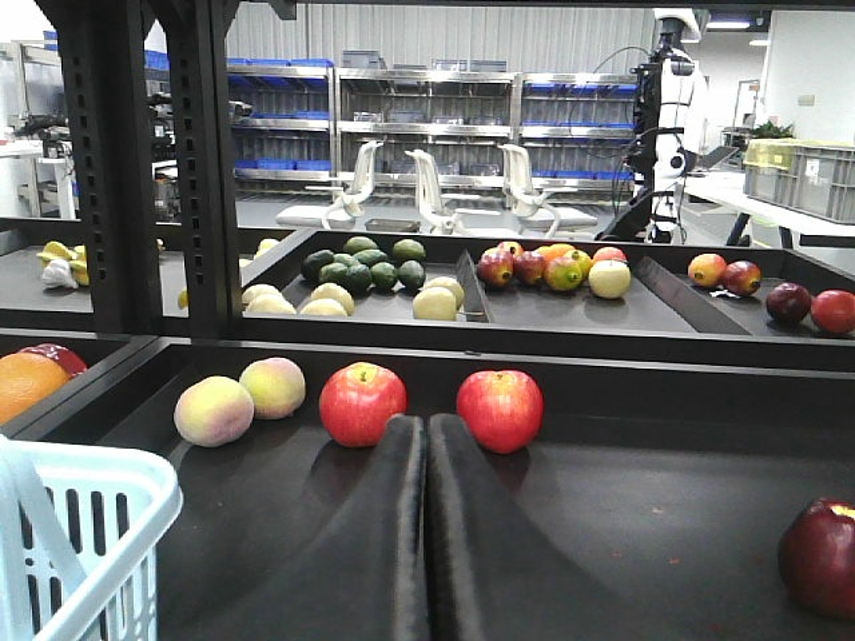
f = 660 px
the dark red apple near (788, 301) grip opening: 78mm
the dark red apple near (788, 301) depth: 1185mm
